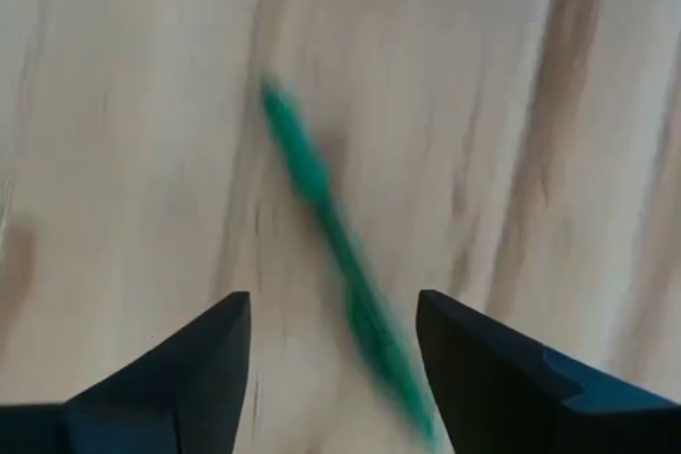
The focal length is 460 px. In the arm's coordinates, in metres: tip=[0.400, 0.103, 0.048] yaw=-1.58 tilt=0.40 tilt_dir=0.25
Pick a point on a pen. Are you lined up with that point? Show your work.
Pen: pixel (368, 316)
Spot straight below the gripper: (342, 288)
Offset right in the picture ≈ 0.009 m
Offset up in the picture ≈ -0.010 m
Picture right, in the arm's axes = (cos(yaw), sin(yaw)) = (cos(-1.58), sin(-1.58)) = (-0.009, -1.000)
Picture up, in the arm's axes = (-sin(yaw), cos(yaw)) = (1.000, -0.009)
Move = offset right × picture right + offset up × picture up = 0.009 × (-0.009, -1.000) + (-0.010) × (1.000, -0.009) = (-0.010, -0.009) m
Goal = tip + move = (0.400, 0.103) + (-0.010, -0.009) = (0.390, 0.094) m
Length of the move = √((-0.010)² + (-0.009)²) = 0.013 m
Lined up (within 0.02 m)? 0.013 < 0.02, so yes
